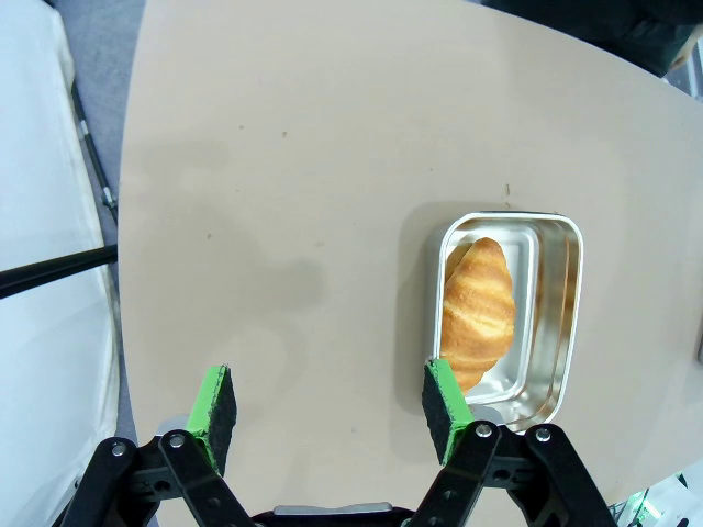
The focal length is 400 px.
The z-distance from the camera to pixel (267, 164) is 28.5cm.
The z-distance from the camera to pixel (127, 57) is 97.8cm.
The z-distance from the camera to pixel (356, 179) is 29.7cm.
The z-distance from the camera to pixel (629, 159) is 33.6cm.
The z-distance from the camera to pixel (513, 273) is 33.0cm.
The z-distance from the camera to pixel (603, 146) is 32.8cm.
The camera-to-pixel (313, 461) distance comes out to 33.0cm.
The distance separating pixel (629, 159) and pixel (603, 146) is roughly 4.3cm.
